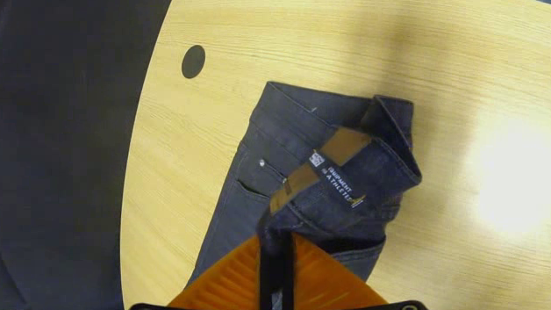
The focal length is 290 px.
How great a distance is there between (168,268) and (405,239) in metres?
0.385

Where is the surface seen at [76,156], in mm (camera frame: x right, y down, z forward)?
(-356, 17, 416)

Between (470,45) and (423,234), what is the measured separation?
18.9cm

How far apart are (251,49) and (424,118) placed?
0.731 ft

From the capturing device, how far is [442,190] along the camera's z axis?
203 mm

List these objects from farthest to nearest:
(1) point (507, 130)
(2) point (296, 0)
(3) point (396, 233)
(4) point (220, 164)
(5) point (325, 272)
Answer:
(4) point (220, 164) → (2) point (296, 0) → (3) point (396, 233) → (1) point (507, 130) → (5) point (325, 272)

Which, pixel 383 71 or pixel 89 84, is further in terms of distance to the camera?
pixel 89 84

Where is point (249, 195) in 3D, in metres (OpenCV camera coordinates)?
(-0.029, 0.052, 0.311)

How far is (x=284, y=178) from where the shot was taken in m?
0.283

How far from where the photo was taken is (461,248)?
0.621 feet

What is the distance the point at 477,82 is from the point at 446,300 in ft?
0.722

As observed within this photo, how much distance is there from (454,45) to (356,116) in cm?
11.8

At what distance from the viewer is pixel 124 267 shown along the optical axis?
548 mm

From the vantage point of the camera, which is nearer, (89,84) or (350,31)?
(350,31)

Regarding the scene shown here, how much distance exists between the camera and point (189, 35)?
1.305 feet

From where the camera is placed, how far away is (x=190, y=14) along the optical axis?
0.401 meters

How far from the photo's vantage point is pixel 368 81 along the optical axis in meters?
0.241

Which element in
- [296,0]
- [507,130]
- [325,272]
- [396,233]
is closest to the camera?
[325,272]

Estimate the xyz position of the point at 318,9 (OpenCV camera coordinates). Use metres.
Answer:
(0.049, -0.180, 0.268)

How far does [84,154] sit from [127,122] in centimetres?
11.0

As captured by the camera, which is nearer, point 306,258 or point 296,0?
point 306,258

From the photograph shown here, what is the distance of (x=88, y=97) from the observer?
0.394 metres

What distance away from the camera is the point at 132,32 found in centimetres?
40.7
